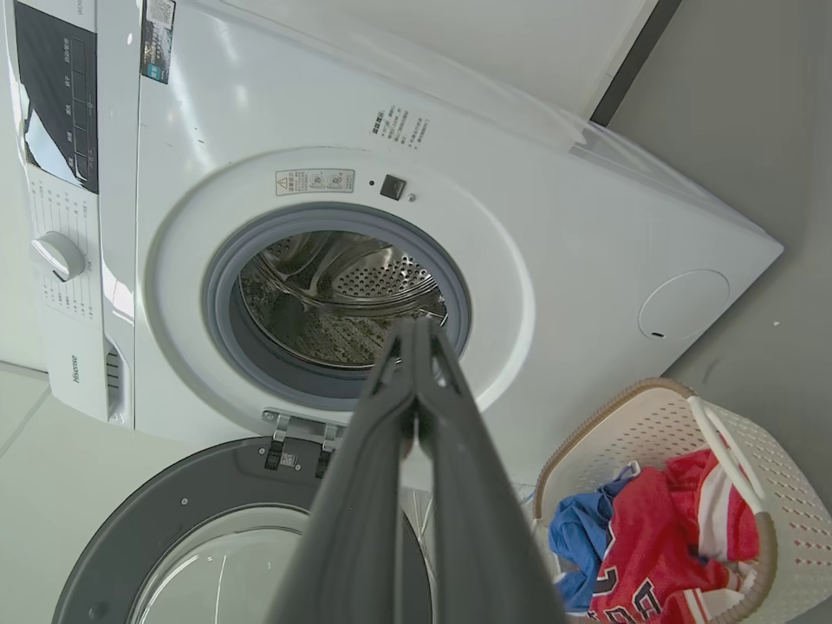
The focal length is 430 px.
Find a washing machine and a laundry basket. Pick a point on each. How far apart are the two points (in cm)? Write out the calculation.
Washing machine: at (298, 187), depth ≈ 44.9 cm
Laundry basket: at (657, 423), depth ≈ 53.1 cm
Offset in the image plane ≈ 50.6 cm
Depth offset = 53.1 - 44.9 = 8.2 cm
Distance = √(offset in the image plane² + depth offset²) = √(50.6² + 8.2²) = 51.3 cm
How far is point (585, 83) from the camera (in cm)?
91.8
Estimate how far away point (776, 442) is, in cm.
44.1
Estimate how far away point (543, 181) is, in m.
0.429
